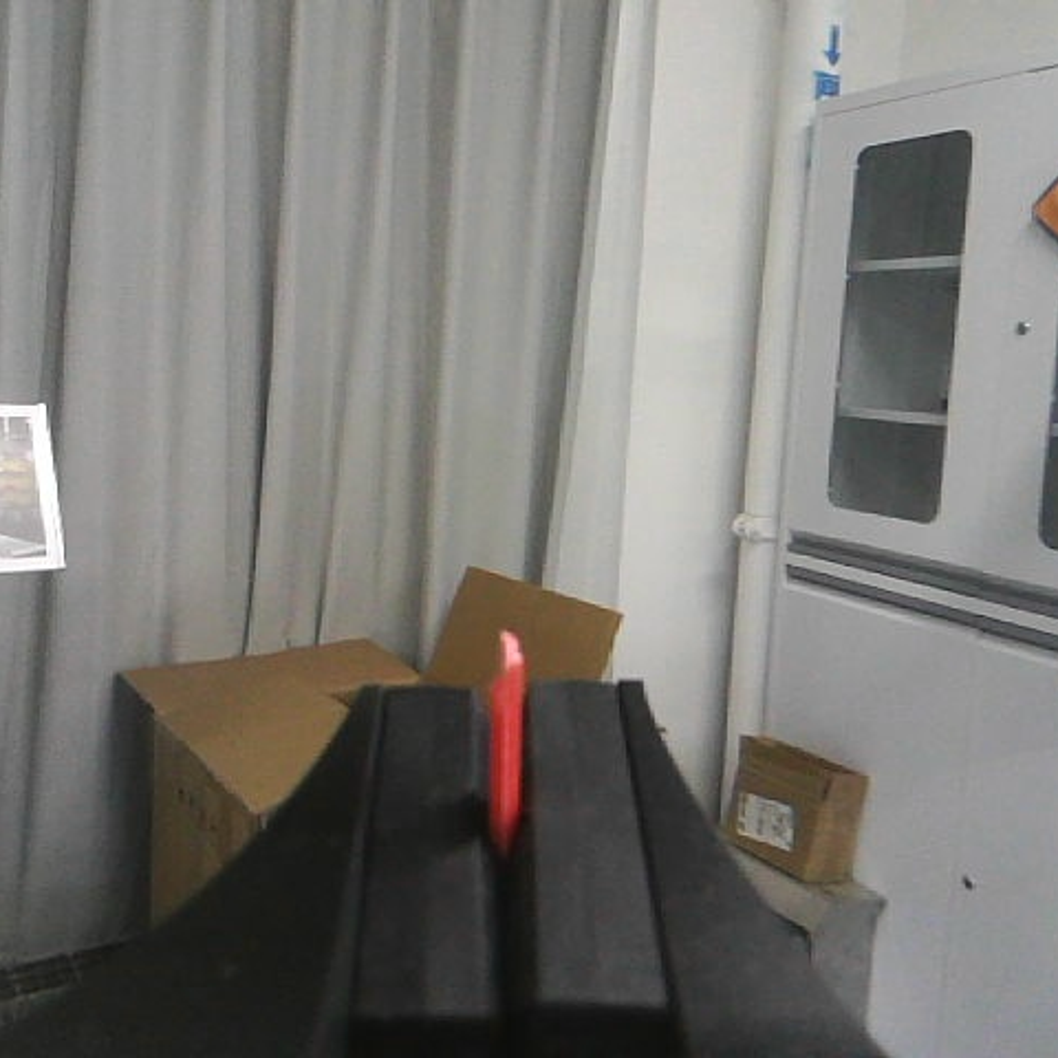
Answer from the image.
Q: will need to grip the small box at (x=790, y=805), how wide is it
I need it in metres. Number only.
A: 0.222
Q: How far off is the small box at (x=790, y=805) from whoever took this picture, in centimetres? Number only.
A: 188.4
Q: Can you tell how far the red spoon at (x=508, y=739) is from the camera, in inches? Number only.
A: 3.6
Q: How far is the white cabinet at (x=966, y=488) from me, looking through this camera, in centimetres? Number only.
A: 170.6
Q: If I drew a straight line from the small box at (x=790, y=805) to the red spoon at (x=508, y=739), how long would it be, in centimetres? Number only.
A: 193.7
